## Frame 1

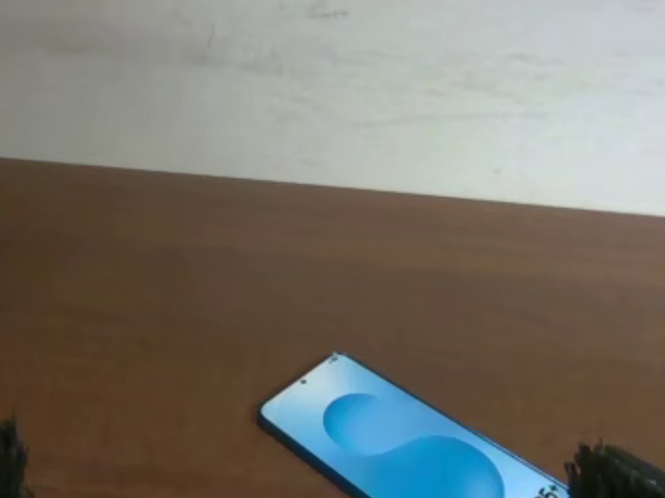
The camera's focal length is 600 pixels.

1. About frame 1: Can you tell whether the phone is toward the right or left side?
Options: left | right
right
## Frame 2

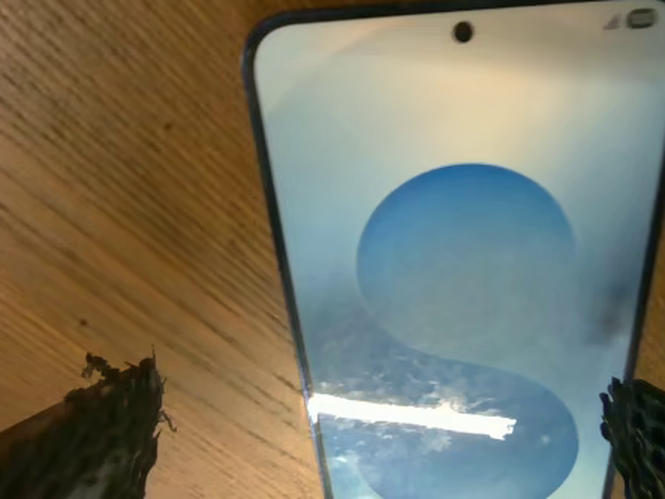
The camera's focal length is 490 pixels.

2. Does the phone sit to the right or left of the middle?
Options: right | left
right
